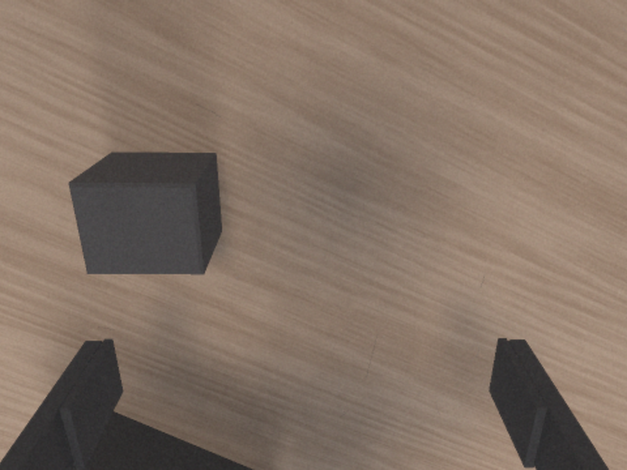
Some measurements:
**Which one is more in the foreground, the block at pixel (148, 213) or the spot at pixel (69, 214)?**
block at pixel (148, 213)

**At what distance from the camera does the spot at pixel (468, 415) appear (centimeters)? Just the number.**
22.8

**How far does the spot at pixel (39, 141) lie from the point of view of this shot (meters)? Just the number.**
0.177

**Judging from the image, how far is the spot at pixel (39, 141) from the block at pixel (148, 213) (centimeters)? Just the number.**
6.1

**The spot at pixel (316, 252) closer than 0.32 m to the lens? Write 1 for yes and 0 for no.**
1

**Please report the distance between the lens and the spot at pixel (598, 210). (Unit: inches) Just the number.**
7.4

